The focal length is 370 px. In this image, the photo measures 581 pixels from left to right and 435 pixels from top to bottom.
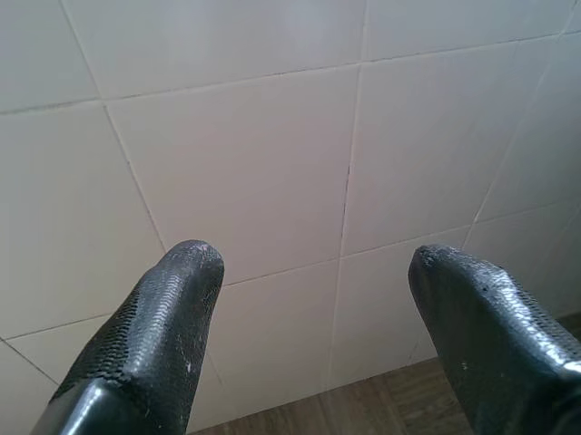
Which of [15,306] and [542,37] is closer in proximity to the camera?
[542,37]

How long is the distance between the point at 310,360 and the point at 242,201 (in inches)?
16.41

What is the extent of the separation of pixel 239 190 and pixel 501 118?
10.64 inches

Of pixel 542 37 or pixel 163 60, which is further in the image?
pixel 542 37

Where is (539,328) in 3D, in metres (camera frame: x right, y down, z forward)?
(0.041, 0.019, 0.061)

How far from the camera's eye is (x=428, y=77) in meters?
0.309

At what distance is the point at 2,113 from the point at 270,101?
0.179 meters

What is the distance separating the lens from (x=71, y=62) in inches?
8.97

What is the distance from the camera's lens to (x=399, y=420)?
2.497 feet

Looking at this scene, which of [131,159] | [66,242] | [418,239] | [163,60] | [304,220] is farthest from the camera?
[418,239]

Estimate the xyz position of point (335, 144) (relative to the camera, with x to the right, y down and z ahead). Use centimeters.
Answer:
(3.8, -6.5, 33.2)

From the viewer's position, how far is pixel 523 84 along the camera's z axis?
34.3cm

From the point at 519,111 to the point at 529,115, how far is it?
0.018 meters

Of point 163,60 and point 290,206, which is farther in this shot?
point 290,206

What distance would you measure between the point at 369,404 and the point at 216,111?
0.727 meters

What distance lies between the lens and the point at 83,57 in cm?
22.8

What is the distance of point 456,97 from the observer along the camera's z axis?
332 millimetres

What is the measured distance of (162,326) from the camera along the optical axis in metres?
0.063

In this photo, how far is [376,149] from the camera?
0.350 metres

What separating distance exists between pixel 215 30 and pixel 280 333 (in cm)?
42.6

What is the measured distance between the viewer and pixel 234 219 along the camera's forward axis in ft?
1.189

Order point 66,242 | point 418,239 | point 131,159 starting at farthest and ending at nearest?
1. point 418,239
2. point 66,242
3. point 131,159

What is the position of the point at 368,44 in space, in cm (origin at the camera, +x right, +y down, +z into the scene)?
(5.6, -12.9, 27.4)
